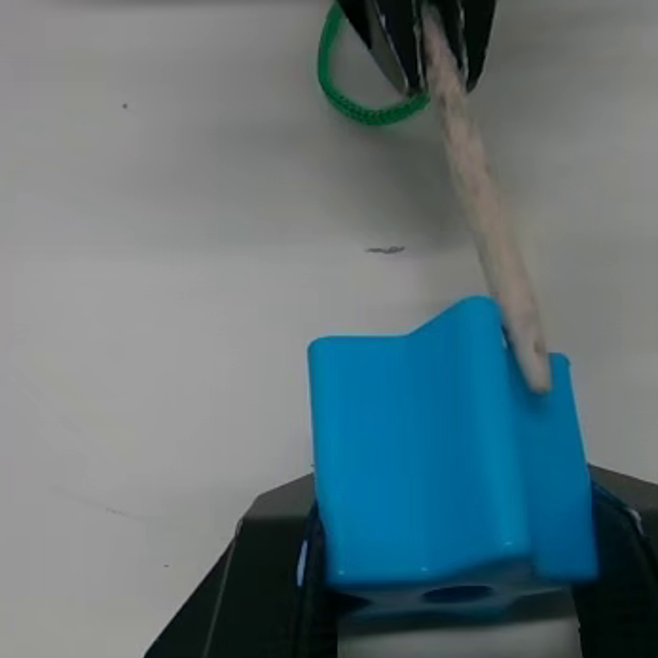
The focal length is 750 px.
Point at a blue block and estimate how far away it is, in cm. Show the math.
Location: (452, 480)
Edge pixels: (438, 318), (461, 584)
Apparent size = √((461 - 438)² + (584 - 318)²) = 267 px
Physical size ≈ 2.9 cm
Depth = focal length · physical size / apparent size = 750 · 2.9 / 267 = 8.1 cm
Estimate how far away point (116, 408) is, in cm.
10.6
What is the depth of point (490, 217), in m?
0.088
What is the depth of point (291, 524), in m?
0.076
